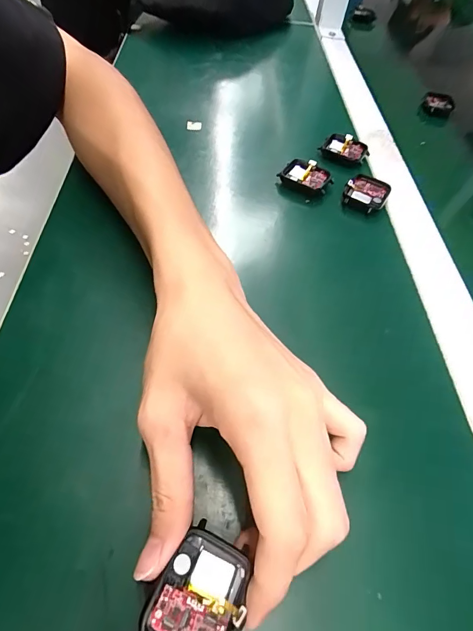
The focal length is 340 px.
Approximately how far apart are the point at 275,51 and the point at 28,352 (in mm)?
550

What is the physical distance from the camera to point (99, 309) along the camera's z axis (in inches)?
9.57

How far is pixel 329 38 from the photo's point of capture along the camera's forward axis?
53.7cm

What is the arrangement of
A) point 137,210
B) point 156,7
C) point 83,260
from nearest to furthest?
point 137,210 < point 83,260 < point 156,7

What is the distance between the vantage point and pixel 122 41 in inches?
20.40

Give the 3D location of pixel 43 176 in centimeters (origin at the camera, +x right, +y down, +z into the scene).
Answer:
(-72.4, -52.2, 128.7)

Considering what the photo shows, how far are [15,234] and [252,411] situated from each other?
1424 mm

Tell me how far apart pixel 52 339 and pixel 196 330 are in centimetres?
11.7

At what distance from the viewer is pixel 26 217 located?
4.301ft

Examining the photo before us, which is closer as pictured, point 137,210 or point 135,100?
point 137,210

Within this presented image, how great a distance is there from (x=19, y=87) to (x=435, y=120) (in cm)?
46.5

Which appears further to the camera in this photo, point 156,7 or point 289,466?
point 156,7

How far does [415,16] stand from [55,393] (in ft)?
7.007

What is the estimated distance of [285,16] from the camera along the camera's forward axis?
0.579 m

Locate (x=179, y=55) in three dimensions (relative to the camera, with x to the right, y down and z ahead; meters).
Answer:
(-0.082, -0.373, 0.493)

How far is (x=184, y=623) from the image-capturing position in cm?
13.9

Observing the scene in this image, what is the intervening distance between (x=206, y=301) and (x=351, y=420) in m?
0.100

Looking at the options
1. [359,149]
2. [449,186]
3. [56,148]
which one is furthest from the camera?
[56,148]

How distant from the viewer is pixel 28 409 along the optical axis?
0.669 feet

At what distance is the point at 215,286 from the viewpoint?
196mm

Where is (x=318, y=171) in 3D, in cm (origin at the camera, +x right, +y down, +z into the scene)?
(7.8, -13.7, 32.8)

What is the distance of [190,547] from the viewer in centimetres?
15.0

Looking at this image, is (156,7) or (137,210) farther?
(156,7)
